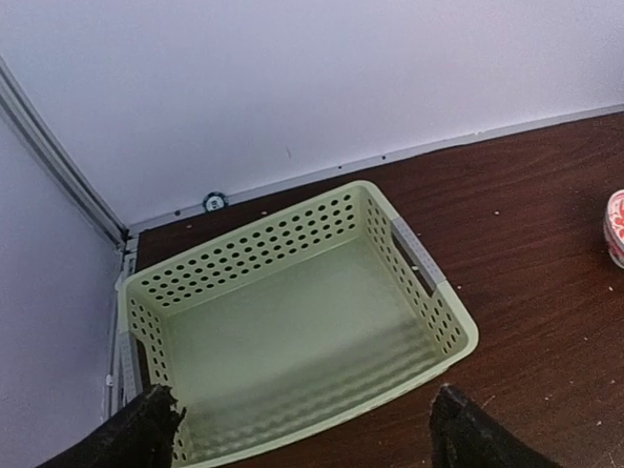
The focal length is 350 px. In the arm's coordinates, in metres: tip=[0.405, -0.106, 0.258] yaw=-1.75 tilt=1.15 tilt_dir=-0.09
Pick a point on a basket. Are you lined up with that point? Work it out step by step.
Basket: at (310, 316)
Spot straight below the gripper: (352, 458)
Error right in the image ≈ -0.037 m
Error up in the image ≈ 0.151 m
Image right, in the arm's axes = (cos(yaw), sin(yaw)) = (cos(-1.75), sin(-1.75)) = (-0.178, -0.984)
Image up, in the arm's axes = (-sin(yaw), cos(yaw)) = (0.984, -0.178)
Move = error right × image right + error up × image up = -0.037 × (-0.178, -0.984) + 0.151 × (0.984, -0.178) = (0.155, 0.010) m
Target = tip + move = (0.405, -0.106) + (0.155, 0.010) = (0.560, -0.096) m
Length of the move = √(0.155² + 0.010²) = 0.155 m
Lined up (within 0.02 m)? 0.155 ≥ 0.02, so no
